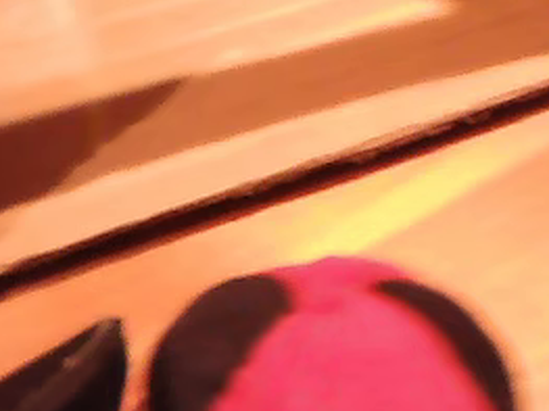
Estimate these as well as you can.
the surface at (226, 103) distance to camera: 0.180 m.
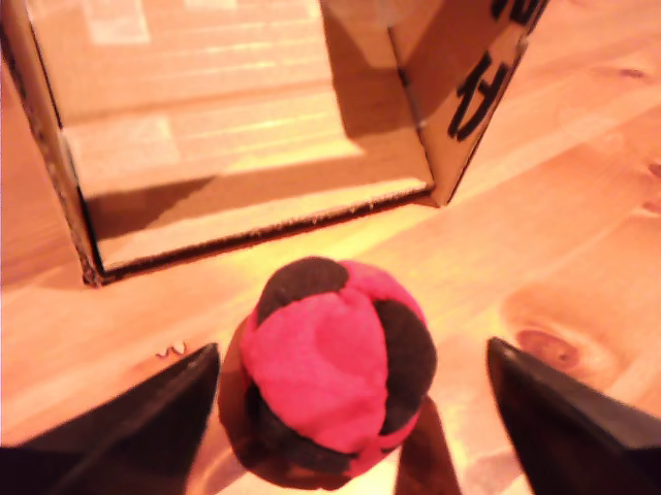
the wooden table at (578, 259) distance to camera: 0.204 m.
